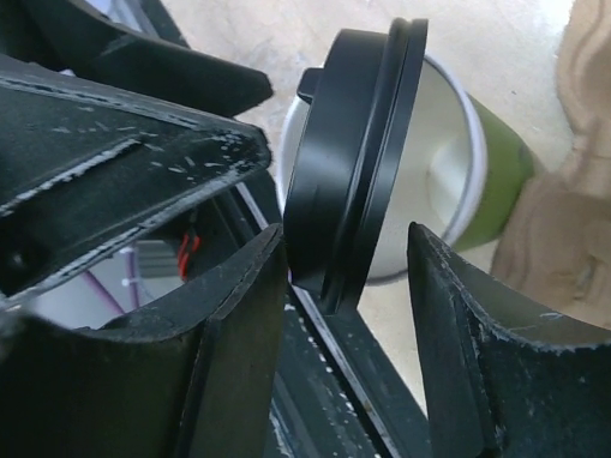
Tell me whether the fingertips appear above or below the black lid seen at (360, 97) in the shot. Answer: below
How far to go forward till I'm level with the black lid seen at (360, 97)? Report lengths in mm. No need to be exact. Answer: ~15 millimeters
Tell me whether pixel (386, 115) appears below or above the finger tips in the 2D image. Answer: above
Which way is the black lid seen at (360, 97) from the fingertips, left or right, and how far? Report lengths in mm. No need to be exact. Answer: right 4 millimeters
